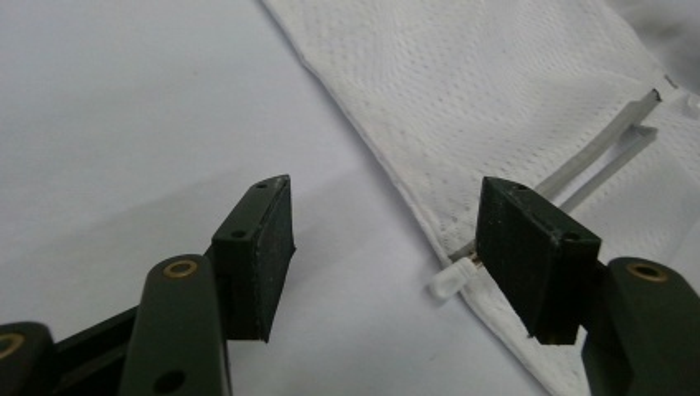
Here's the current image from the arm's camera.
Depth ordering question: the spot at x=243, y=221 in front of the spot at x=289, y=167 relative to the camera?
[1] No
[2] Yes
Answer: [2] Yes
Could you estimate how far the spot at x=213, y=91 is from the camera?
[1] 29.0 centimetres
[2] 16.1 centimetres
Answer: [2] 16.1 centimetres
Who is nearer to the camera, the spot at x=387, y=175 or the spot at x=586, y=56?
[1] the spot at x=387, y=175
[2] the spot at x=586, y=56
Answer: [1] the spot at x=387, y=175
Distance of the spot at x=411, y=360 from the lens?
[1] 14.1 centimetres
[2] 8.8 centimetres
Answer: [1] 14.1 centimetres
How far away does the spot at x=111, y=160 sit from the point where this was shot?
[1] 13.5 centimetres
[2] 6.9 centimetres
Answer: [1] 13.5 centimetres
